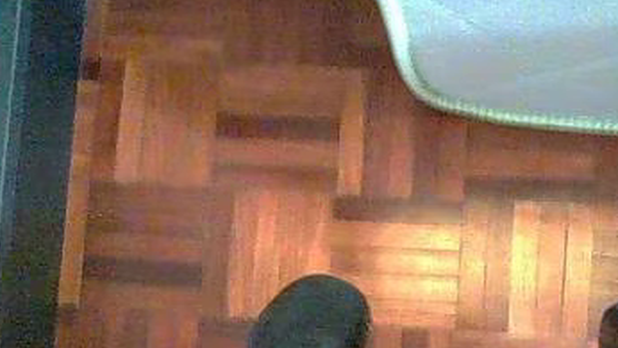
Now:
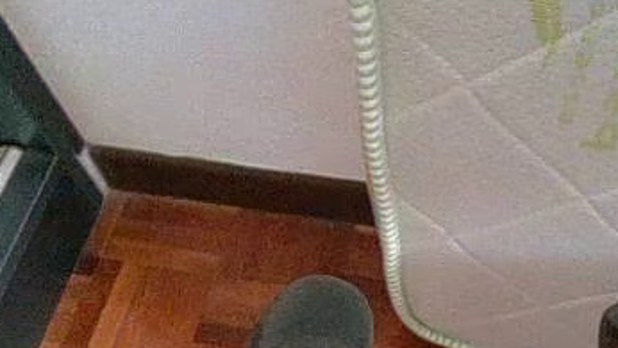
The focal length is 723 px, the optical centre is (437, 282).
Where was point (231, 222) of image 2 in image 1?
[224, 1]
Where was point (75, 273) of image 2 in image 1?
[81, 80]
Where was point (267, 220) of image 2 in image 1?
out of view
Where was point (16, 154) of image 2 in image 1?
out of view
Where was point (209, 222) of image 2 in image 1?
[202, 4]
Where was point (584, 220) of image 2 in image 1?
out of view
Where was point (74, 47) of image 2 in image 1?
out of view
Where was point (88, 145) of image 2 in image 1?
out of view
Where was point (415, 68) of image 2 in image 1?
out of view
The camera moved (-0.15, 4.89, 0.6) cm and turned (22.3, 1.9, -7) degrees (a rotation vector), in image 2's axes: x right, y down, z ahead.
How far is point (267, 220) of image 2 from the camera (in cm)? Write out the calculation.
In image 1: out of view, so can't triangulate
Estimated depth ≈ 78.2 cm
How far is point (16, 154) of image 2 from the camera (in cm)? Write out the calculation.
In image 1: out of view, so can't triangulate
Estimated depth ≈ 69.0 cm
